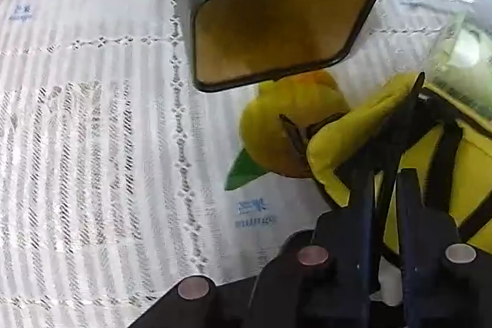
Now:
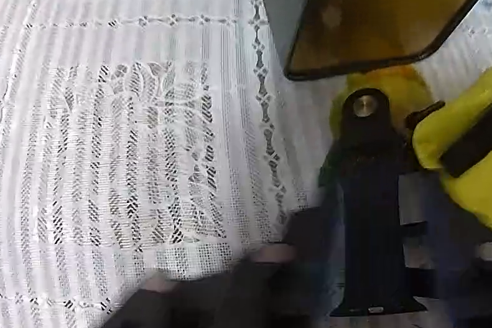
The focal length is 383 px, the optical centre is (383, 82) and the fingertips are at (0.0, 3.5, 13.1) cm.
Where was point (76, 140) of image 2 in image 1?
[19, 155]
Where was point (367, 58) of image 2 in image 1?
[275, 66]
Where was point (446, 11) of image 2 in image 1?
[346, 15]
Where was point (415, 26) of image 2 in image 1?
[323, 31]
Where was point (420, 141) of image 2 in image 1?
[314, 154]
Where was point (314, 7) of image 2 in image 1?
[204, 20]
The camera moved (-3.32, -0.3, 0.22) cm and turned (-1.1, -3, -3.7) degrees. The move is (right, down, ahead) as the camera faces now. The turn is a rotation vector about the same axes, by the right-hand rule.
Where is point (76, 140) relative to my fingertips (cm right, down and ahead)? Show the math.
Match in image 1: (19, 155)
Lens distortion: too large to triangulate
Depth by eye ≈ 11.2 cm
Right of the camera ≈ -11.9 cm
Down from the camera ≈ 2.2 cm
From the fingertips = (right, down, depth) - fingertips = (-11.9, 2.2, 11.2) - (0.0, 3.5, 13.1) = (-11.9, -1.3, -1.9) cm
Would the fingertips close on that exact spot? no
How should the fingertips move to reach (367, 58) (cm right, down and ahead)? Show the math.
Match in image 1: (275, 66)
Lens distortion: small
Corrected for the turn = (275, 66) rotated by (1.1, 3, 3.7) degrees = (298, 53)
Disparity in x = 298 - 367 = -69 px
Pixels from centre = 298 - 383 = -85 px
Depth = (focal length * move right - pixels from centre * move ahead) / disparity = (383 * (-3.32) - (-85) * 0.22) / (-69) = (-1271.56 - (-18.7)) / (-69) = -1252.86 / (-69) = 18.2 cm
Right of the camera = (x - centre x) * depth / focal length = (367 - 383) * 18.2 / 383 = -0.8 cm
Down from the camera = (y - centre y) * depth / focal length = (58 - 82) * 18.2 / 383 = -1.1 cm
From the fingertips = (right, down, depth) - fingertips = (-0.8, -1.1, 18.2) - (0.0, 3.5, 13.1) = (-0.8, -4.6, 5.1) cm
Would the fingertips close on that exact spot? no
